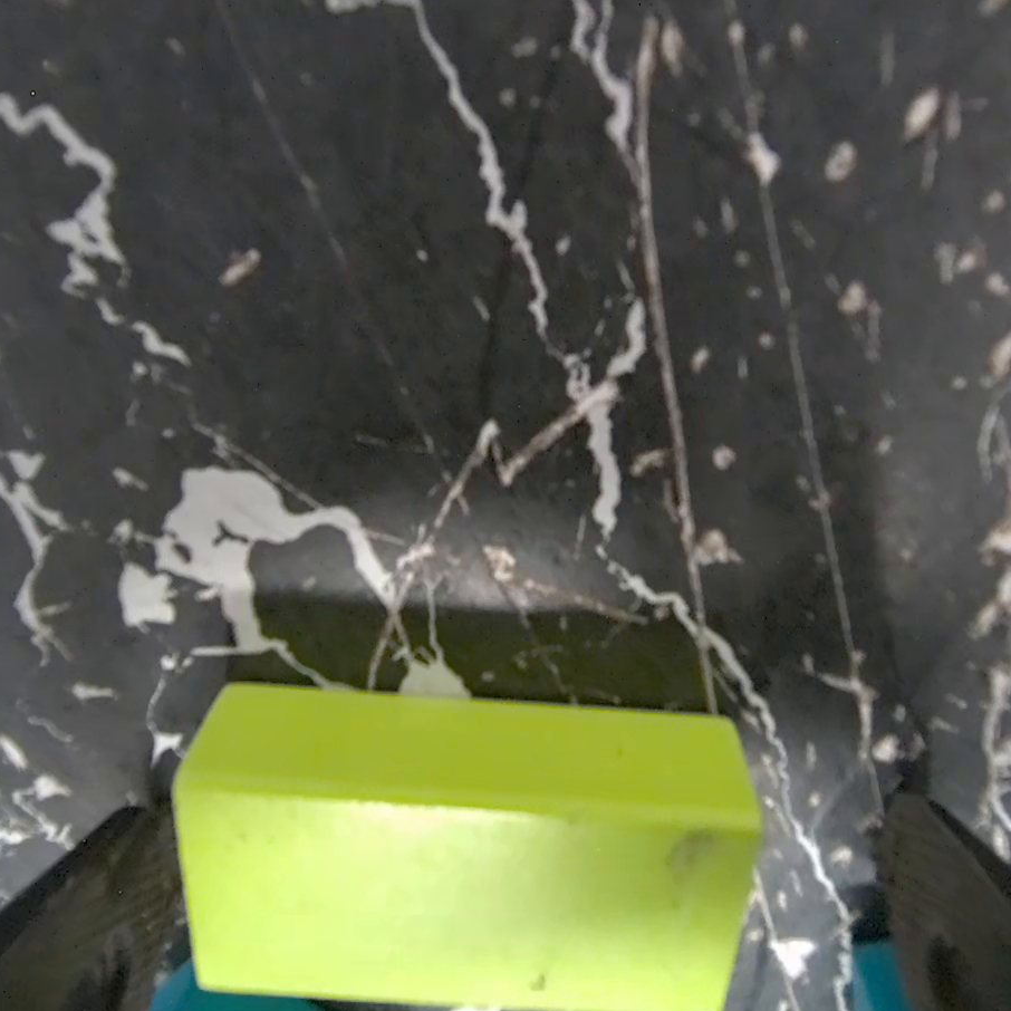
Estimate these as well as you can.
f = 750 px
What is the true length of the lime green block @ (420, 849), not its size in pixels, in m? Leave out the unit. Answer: 0.060
